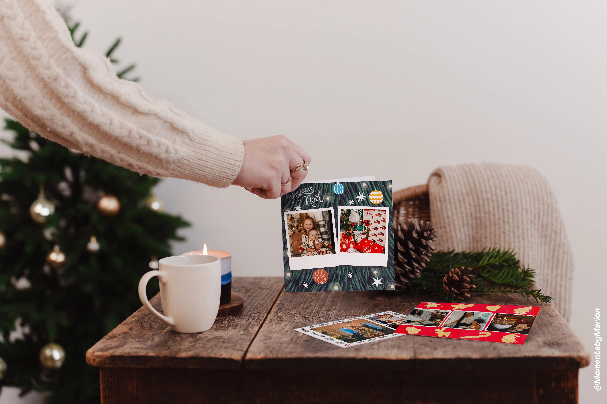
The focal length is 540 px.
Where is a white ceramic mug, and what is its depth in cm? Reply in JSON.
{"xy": [186, 291], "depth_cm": 61.3}
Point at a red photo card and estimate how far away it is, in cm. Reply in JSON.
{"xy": [470, 321], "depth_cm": 62.9}
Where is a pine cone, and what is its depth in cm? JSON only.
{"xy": [412, 250], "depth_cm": 75.2}
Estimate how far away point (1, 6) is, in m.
0.570
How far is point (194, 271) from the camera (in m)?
0.612
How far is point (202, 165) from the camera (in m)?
0.664
